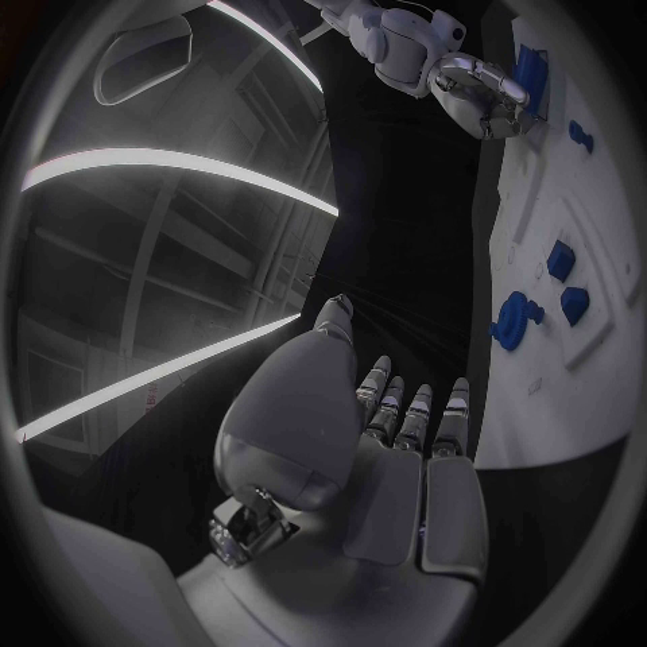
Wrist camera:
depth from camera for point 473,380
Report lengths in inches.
10 inches from the camera.
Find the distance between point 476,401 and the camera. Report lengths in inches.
8 inches.
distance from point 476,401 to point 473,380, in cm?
Roughly 4 centimetres.
